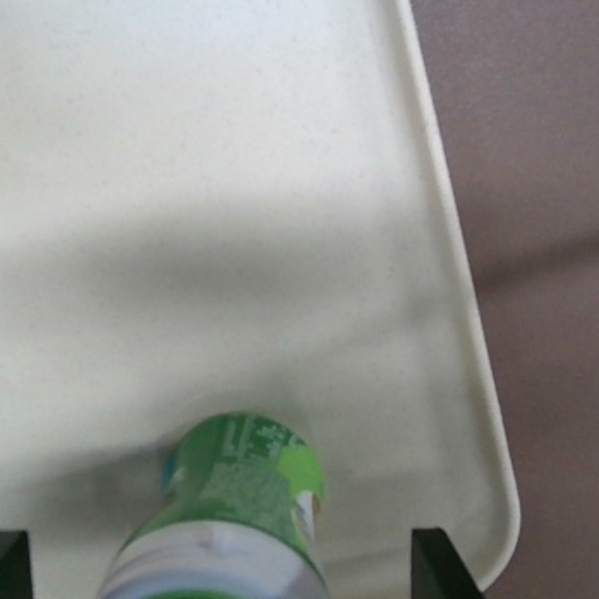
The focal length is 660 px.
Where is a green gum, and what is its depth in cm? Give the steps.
Location: (229, 560)
Opposite edges: (112, 567), (320, 567)
Apparent span = 320 - 112 = 208 px
Actual span: about 4.4 cm
Depth = focal length * actual span / apparent span = 660 * 4.4 / 208 = 14.0 cm
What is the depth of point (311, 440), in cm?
21.0
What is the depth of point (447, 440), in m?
0.207
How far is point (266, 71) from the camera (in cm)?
18.4
